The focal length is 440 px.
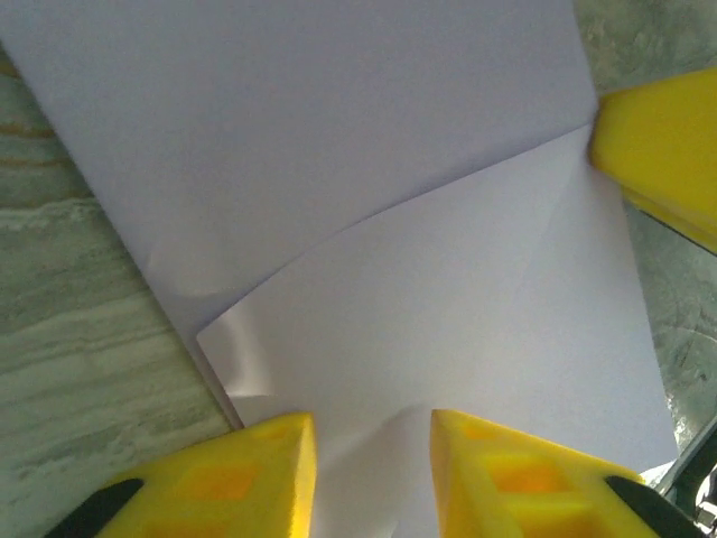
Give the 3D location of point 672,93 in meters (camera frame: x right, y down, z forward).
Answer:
(0.061, -0.035, 0.085)

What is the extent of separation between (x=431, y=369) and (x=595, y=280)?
0.06 meters

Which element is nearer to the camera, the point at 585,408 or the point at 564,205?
the point at 564,205

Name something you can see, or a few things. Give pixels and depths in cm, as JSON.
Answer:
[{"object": "sheet", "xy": [370, 224], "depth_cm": 8.9}]

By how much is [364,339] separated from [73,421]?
0.05 meters

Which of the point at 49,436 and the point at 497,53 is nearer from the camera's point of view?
the point at 49,436

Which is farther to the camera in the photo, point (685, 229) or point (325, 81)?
point (685, 229)

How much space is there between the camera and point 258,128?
0.07m

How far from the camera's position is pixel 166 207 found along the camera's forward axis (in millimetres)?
67

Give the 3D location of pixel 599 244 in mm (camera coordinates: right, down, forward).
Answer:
(69, -7, 128)

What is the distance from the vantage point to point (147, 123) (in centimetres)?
6.3

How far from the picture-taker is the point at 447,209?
0.10 m

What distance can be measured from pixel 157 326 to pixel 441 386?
0.228 ft

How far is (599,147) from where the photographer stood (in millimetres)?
101

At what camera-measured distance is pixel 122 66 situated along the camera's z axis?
6.0 cm

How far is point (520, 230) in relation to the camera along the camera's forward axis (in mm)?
113

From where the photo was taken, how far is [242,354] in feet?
0.27

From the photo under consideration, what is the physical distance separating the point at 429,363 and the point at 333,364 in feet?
0.09
